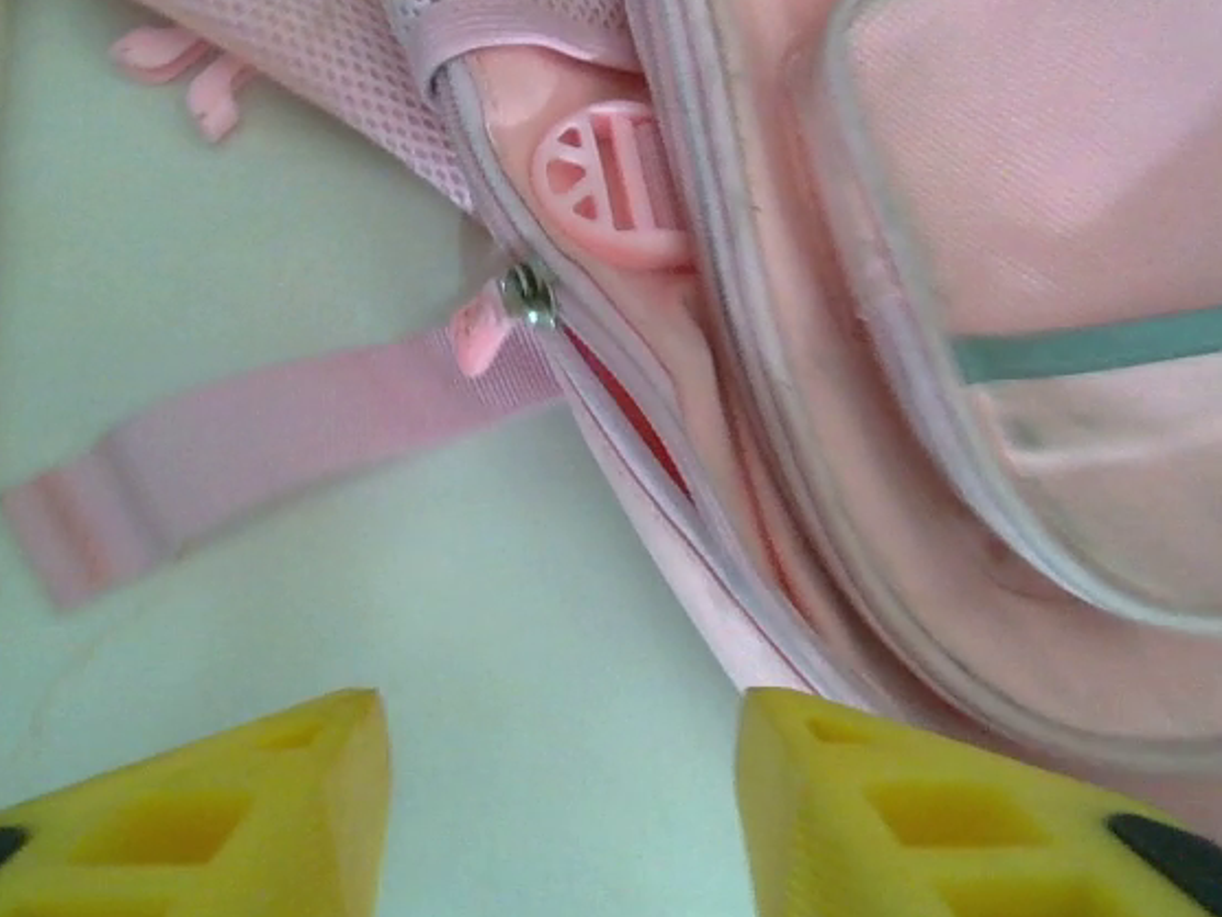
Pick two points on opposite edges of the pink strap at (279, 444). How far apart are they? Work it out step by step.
Physical size ≈ 2.6 cm
Endpoints: (249, 374), (299, 491)
Size in pixels = √((299 − 249)² + (491 − 374)²) = 127 px
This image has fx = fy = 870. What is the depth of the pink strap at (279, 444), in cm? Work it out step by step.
Distance = focal length × physical size / size in pixels = 870 × 2.6 / 127 = 17.8 cm
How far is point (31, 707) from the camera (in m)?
0.157
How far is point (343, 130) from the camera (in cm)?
19.3
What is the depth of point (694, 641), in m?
0.192
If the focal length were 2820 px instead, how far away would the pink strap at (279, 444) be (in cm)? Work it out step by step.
Distance = focal length × physical size / size in pixels = 2820 × 2.6 / 127 = 57.7 cm
